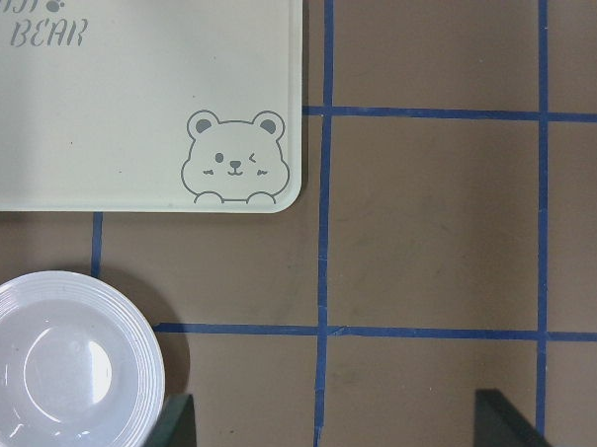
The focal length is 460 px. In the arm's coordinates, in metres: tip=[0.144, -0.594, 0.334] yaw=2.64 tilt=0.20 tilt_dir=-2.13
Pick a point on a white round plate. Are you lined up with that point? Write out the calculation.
White round plate: at (72, 365)
Going straight down, the gripper lands at: (307, 318)
Offset right in the picture ≈ -0.250 m
Offset up in the picture ≈ -0.045 m
Picture right, in the arm's axes = (cos(yaw), sin(yaw)) = (cos(2.64), sin(2.64)) = (-0.877, 0.481)
Picture up, in the arm's axes = (-sin(yaw), cos(yaw)) = (-0.481, -0.877)
Move = offset right × picture right + offset up × picture up = -0.250 × (-0.877, 0.481) + (-0.045) × (-0.481, -0.877) = (0.241, -0.081) m
New position = tip + move = (0.144, -0.594) + (0.241, -0.081) = (0.385, -0.675) m
Distance to move = √(0.241² + (-0.081)²) = 0.254 m
Lined up (within 0.02 m)? 0.254 ≥ 0.02, so no
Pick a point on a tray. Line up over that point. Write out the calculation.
Tray: at (123, 104)
Going straight down, the gripper lands at: (307, 318)
Offset right in the picture ≈ -0.195 m
Offset up in the picture ≈ 0.237 m
Picture right, in the arm's axes = (cos(yaw), sin(yaw)) = (cos(2.64), sin(2.64)) = (-0.877, 0.481)
Picture up, in the arm's axes = (-sin(yaw), cos(yaw)) = (-0.481, -0.877)
Move = offset right × picture right + offset up × picture up = -0.195 × (-0.877, 0.481) + 0.237 × (-0.481, -0.877) = (0.057, -0.302) m
New position = tip + move = (0.144, -0.594) + (0.057, -0.302) = (0.201, -0.896) m
Distance to move = √(0.057² + (-0.302)²) = 0.307 m
Lined up before the move (within 0.02 m)? 0.307 ≥ 0.02, so no
